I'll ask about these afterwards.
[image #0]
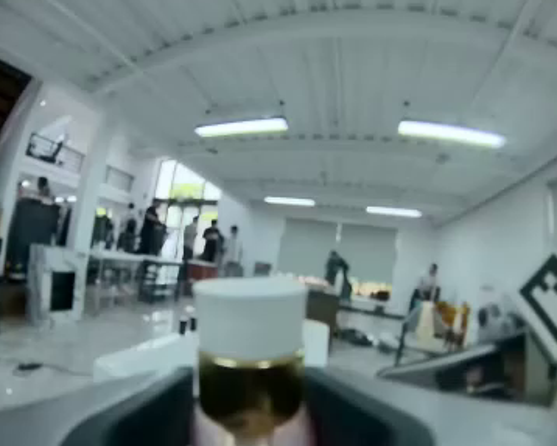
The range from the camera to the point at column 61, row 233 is 2.31 meters.
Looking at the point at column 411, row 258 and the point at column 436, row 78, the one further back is the point at column 411, row 258.
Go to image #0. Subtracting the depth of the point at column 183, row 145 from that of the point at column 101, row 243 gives -1.30 meters.
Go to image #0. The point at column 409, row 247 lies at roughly 5.54 meters from the camera.
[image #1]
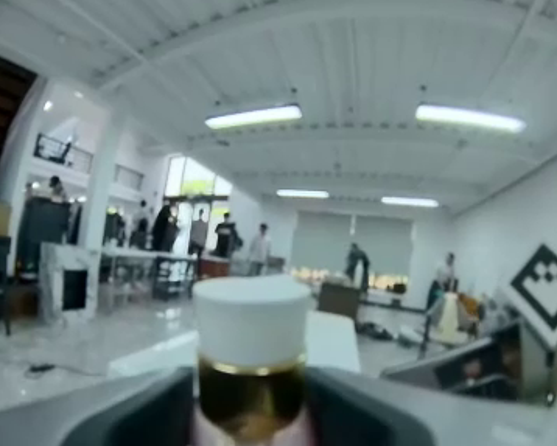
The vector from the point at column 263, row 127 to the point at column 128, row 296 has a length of 3.17 meters.
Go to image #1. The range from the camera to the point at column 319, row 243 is 5.65 meters.
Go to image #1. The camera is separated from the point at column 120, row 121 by 2.52 meters.
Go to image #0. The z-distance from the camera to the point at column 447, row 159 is 2.55 meters.
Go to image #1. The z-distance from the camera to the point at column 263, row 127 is 3.44 meters.
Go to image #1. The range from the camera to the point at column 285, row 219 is 5.78 meters.
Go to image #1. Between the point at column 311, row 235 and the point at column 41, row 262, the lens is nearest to the point at column 41, row 262.
